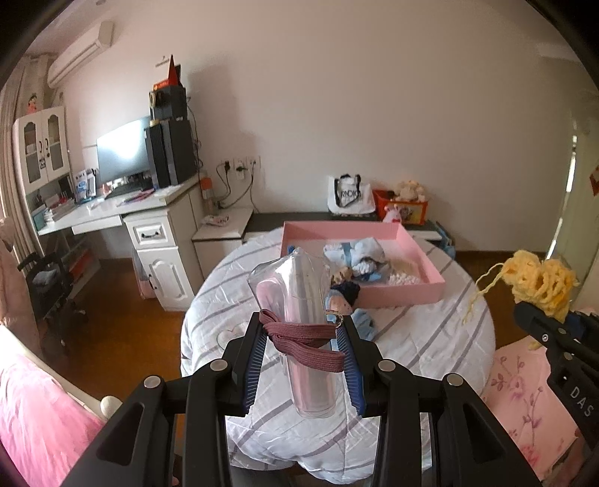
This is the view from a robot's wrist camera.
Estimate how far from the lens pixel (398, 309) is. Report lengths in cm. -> 36.8
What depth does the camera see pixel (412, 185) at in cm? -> 131.0
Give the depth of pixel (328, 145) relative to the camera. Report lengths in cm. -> 132.8
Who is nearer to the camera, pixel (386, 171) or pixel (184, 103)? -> pixel (184, 103)
